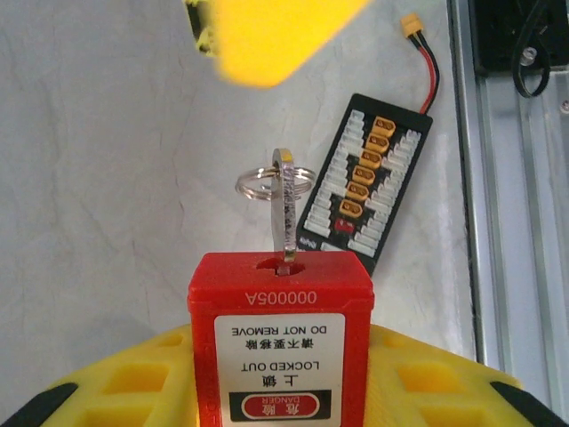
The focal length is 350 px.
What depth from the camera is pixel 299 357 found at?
0.237 feet

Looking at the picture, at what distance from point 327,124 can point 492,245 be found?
164 millimetres

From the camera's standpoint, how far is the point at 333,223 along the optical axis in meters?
0.271

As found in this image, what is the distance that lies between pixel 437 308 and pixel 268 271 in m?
0.235

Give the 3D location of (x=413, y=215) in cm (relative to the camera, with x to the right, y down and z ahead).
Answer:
(10.8, 0.1, 28.0)

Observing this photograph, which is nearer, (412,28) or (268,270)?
(268,270)

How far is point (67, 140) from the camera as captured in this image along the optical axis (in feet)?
1.103

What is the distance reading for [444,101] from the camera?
291 mm

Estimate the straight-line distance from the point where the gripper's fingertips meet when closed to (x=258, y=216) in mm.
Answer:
209

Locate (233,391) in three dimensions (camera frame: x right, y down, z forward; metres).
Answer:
(-0.010, 0.038, 0.074)

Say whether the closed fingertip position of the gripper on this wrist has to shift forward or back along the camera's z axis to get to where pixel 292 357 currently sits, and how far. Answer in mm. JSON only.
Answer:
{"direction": "back", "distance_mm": 20}

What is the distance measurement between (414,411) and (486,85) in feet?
1.015

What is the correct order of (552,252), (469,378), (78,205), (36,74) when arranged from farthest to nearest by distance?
(36,74) > (78,205) > (552,252) > (469,378)

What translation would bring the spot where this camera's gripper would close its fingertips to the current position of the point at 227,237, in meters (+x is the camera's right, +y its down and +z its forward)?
(-0.045, -0.015, 0.205)

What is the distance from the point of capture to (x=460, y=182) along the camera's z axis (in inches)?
10.98

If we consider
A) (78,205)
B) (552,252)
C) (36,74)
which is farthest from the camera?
(36,74)

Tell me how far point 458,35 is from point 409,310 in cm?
23.6

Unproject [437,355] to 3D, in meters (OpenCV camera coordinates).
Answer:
(0.034, 0.030, 0.073)

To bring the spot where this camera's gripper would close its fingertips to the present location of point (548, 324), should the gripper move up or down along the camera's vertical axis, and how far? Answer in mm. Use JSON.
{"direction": "down", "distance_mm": 45}

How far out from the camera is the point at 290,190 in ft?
0.255

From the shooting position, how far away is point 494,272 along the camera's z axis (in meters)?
0.265

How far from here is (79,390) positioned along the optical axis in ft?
0.201

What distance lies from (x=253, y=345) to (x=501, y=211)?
0.269 metres

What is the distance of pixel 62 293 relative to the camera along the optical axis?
311mm

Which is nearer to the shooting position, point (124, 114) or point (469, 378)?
point (469, 378)

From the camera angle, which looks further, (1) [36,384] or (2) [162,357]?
(1) [36,384]

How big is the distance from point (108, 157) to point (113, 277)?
0.370 feet
